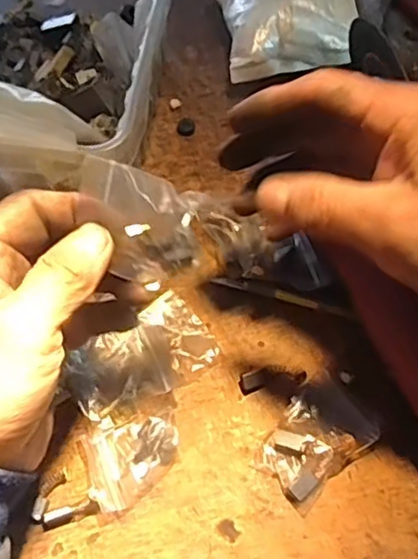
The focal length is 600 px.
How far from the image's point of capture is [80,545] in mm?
307

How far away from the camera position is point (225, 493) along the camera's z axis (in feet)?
1.056

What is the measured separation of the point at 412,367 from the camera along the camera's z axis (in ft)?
1.023

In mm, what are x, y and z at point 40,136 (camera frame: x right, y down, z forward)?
(-90, -75, 333)

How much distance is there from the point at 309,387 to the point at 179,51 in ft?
0.977

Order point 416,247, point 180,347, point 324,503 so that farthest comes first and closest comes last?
1. point 180,347
2. point 324,503
3. point 416,247

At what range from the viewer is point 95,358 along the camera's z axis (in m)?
0.353

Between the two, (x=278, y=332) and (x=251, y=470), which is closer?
(x=251, y=470)

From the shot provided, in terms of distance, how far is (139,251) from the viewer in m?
0.278

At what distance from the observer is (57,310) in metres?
0.242

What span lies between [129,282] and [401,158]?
130mm

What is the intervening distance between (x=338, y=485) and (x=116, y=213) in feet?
0.626

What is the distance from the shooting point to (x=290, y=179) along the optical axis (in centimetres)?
27.1

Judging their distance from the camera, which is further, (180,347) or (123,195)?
(180,347)

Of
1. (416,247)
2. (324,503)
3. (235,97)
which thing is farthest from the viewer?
(235,97)

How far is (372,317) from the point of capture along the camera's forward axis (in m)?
0.329

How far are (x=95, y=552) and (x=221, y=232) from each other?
207mm

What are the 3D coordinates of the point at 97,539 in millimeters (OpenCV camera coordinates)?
(-60, 139, 308)

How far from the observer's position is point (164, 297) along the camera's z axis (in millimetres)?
378

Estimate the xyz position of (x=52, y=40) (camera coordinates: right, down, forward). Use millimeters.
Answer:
(-120, -181, 488)

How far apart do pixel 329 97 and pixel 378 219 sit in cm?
6.0

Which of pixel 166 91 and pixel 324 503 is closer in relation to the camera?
pixel 324 503

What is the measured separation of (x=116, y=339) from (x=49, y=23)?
272mm
